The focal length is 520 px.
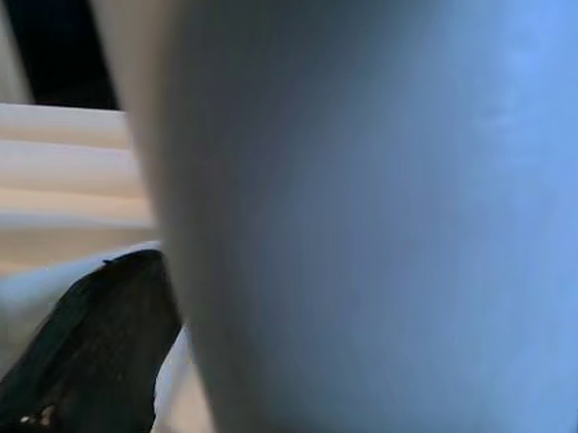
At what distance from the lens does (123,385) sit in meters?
0.070

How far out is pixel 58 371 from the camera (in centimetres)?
6.2

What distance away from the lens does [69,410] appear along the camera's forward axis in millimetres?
60

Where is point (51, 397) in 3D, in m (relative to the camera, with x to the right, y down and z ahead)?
(-0.028, 0.021, 0.060)

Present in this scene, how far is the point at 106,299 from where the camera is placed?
73mm

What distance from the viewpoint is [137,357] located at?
0.243 ft

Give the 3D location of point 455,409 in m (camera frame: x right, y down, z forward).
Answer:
(0.019, 0.021, 0.057)

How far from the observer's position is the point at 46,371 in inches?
2.46

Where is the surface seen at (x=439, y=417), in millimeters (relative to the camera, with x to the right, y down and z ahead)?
(17, 22, 57)

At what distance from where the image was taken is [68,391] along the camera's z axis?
0.061 meters

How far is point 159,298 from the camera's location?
81 millimetres

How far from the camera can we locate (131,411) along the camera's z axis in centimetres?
7.2
